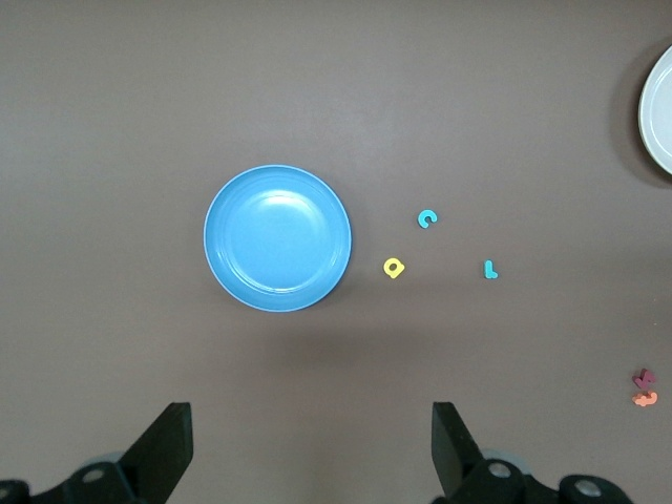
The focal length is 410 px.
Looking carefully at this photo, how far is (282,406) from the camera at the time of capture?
604mm

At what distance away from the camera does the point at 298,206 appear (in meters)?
0.55

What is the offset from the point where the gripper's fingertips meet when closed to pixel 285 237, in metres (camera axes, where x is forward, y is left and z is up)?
(0.395, 0.064, 0.088)

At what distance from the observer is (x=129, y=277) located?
581mm

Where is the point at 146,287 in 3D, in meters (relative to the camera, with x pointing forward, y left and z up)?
(0.583, 0.277, -0.044)

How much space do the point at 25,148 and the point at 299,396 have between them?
1.702 ft

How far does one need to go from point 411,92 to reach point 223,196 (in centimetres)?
28.4

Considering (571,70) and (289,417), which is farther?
(289,417)

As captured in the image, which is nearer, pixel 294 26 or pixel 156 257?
pixel 294 26

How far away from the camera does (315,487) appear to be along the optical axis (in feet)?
2.04

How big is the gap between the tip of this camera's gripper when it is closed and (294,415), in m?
0.48

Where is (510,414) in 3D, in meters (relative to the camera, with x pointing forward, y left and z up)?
(0.595, -0.253, -0.232)

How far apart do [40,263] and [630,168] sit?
2.727 ft

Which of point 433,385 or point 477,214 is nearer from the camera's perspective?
point 477,214

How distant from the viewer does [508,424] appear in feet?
1.96

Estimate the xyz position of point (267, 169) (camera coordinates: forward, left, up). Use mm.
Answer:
(533, 94, 114)

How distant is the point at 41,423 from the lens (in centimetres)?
62.1

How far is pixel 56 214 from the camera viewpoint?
1.871ft

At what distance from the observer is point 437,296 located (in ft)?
1.88

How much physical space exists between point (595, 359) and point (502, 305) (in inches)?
6.32

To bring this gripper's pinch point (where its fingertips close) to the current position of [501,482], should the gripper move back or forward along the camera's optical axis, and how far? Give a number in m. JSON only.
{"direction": "back", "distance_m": 0.065}

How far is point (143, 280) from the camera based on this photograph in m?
0.58

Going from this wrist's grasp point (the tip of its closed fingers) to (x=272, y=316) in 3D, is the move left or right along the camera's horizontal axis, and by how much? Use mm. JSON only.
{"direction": "left", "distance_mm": 85}

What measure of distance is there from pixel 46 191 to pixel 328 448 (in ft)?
1.80

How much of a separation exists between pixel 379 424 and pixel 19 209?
604 millimetres
